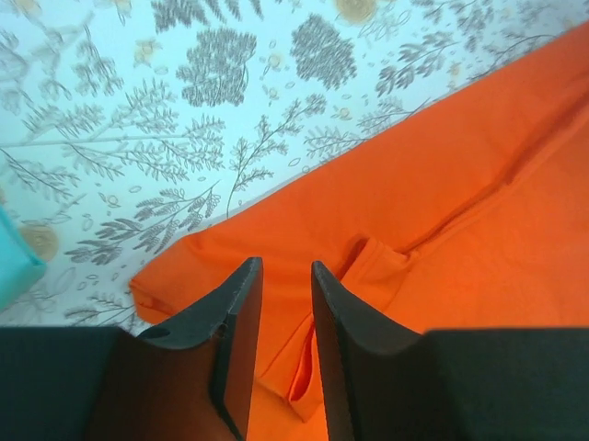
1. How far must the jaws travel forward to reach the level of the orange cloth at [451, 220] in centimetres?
13.7
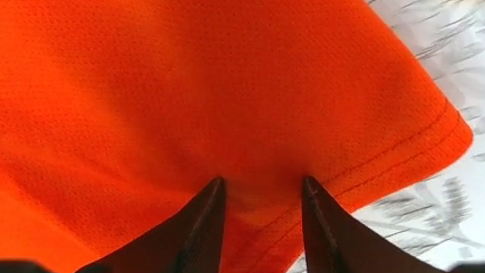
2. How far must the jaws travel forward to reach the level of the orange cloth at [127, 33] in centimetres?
1.3
